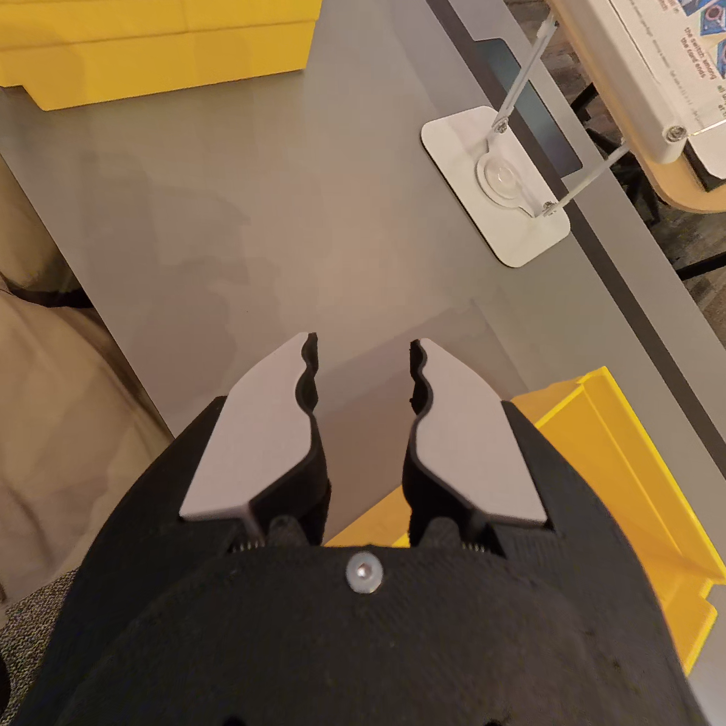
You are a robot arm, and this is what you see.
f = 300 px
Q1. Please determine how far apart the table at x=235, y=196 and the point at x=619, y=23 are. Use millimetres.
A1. 354 mm.

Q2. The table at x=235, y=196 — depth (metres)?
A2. 0.302 m.

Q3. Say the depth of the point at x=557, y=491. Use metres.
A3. 0.066 m.

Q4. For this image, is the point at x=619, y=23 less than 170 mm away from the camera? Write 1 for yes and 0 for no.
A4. 0

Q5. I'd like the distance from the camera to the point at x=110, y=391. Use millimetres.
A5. 262 mm.

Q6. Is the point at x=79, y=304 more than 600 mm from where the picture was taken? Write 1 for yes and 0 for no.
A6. 0

